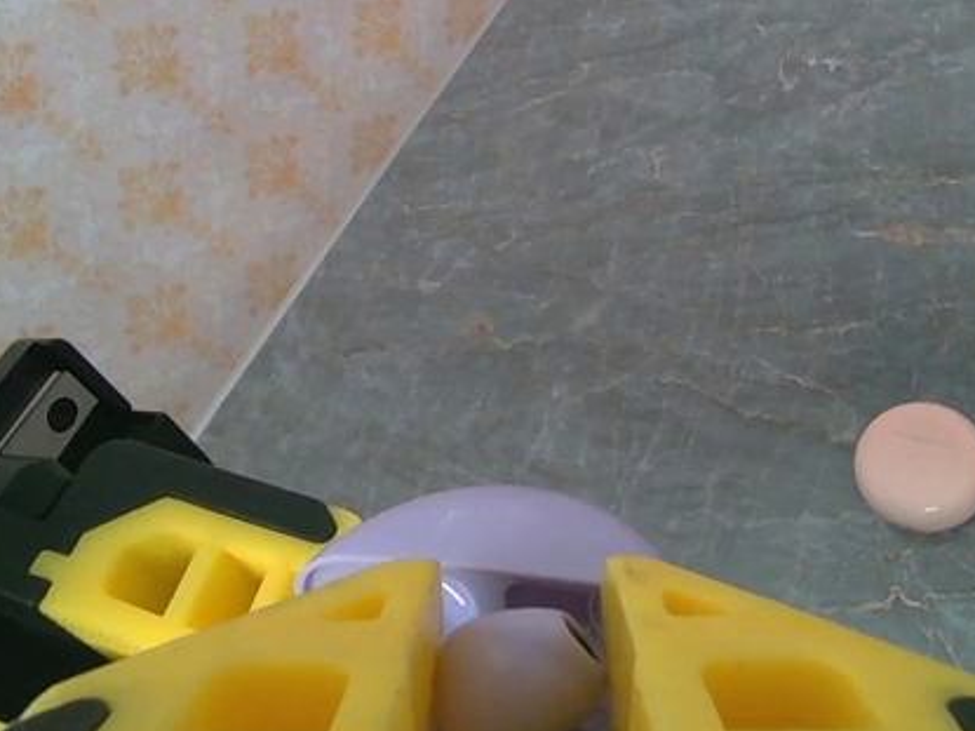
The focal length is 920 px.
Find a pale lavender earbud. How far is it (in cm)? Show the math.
Pixel: (520, 682)
Edge pixels: (438, 716), (586, 716)
Size in pixels = 586 − 438 = 148 px
Physical size ≈ 1.3 cm
Distance = focal length × physical size / size in pixels = 920 × 1.3 / 148 = 8.1 cm
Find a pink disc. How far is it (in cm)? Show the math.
Pixel: (922, 461)
Edge pixels: (924, 403), (924, 530)
Size in pixels = 530 − 403 = 127 px
Physical size ≈ 4.8 cm
Distance = focal length × physical size / size in pixels = 920 × 4.8 / 127 = 34.8 cm
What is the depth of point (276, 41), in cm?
69.1
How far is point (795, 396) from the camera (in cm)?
40.7
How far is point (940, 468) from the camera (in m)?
0.34
